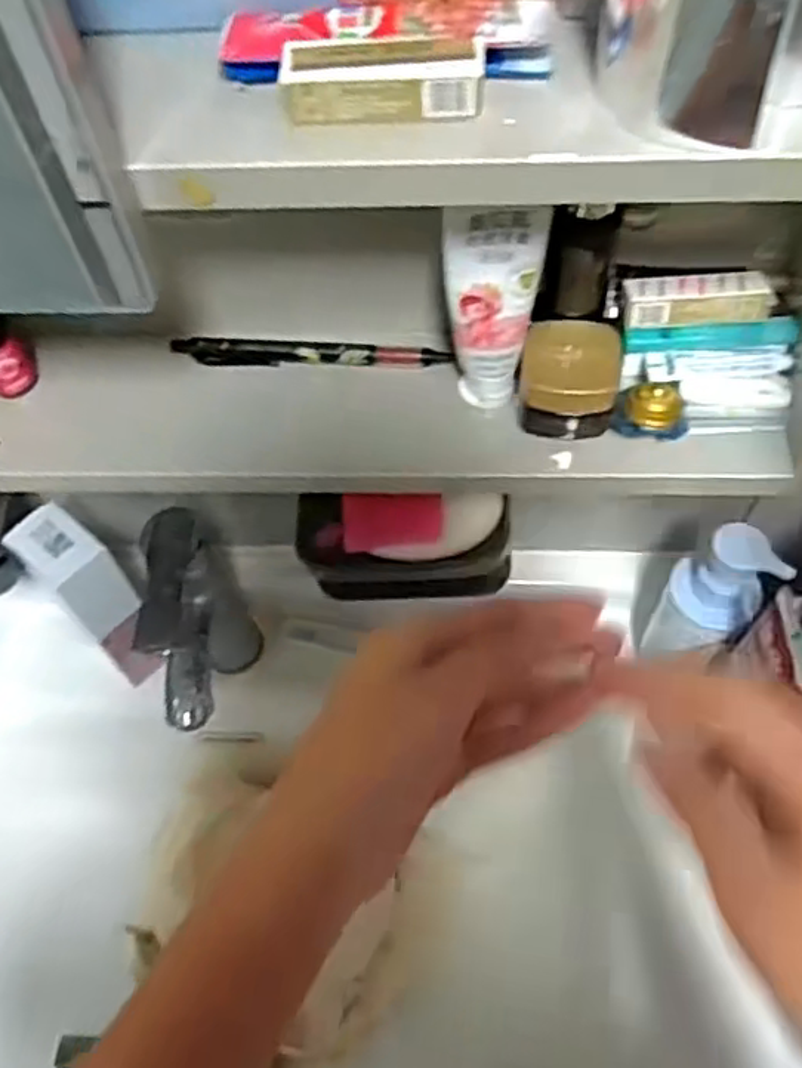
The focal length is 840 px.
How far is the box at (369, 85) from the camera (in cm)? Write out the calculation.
Edges: (278, 85), (483, 76)
Physical span across the view ≈ 6.4 cm
Span in the image = √((483 − 278)² + (85 − 76)²) = 205 px
Depth = focal length × physical span ÷ span in the image = 840 × 6.4 ÷ 205 = 26.2 cm
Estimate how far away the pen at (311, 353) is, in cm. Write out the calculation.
Edges: (172, 352), (449, 352)
Physical span across the view ≈ 14.0 cm
Span in the image = 449 − 172 = 277 px
Depth = focal length × physical span ÷ span in the image = 840 × 14.0 ÷ 277 = 42.5 cm
